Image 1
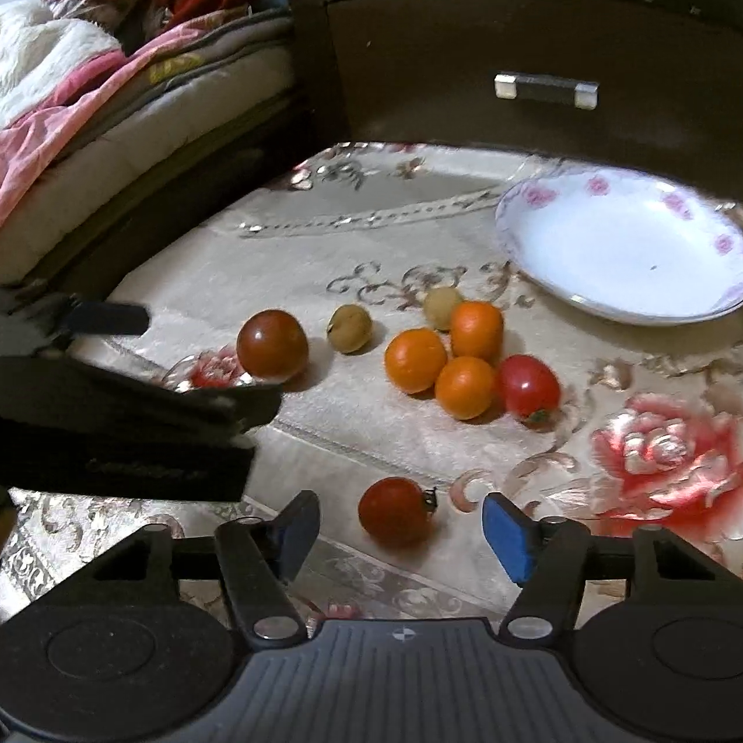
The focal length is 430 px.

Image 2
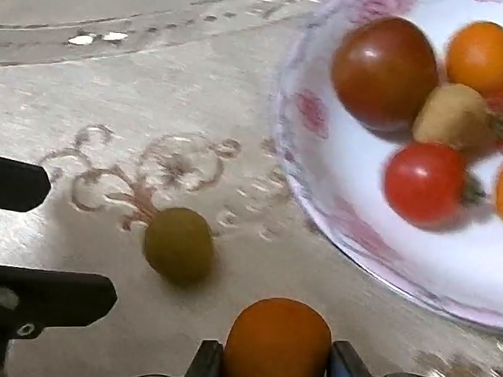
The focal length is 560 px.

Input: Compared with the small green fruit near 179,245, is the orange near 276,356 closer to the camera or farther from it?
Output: Closer
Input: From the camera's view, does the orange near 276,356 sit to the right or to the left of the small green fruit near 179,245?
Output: Right
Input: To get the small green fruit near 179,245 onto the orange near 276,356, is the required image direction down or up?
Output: Down
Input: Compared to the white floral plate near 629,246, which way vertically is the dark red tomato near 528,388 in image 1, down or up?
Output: Down
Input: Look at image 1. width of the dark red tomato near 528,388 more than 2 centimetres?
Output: Yep
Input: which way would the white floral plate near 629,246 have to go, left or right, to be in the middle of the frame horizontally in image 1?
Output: Left
